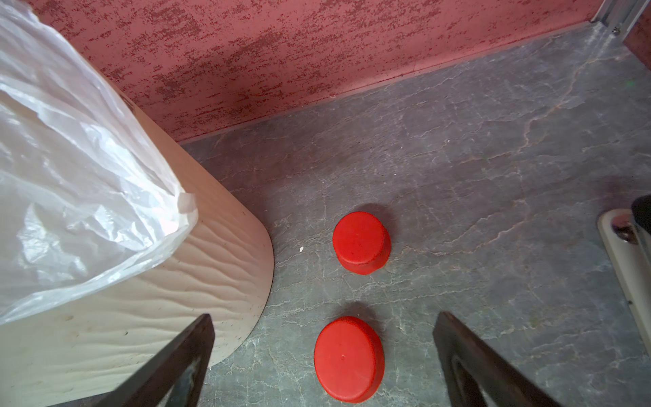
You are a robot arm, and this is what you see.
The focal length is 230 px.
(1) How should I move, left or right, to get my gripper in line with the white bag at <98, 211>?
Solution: left
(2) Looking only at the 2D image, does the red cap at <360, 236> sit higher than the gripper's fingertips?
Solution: yes
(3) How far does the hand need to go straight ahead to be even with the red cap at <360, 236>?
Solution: 16.4cm
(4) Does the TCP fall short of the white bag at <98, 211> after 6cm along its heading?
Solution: no
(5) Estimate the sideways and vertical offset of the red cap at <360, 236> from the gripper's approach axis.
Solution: right by 4.5cm, down by 7.2cm
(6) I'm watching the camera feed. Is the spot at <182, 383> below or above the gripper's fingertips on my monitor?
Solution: below
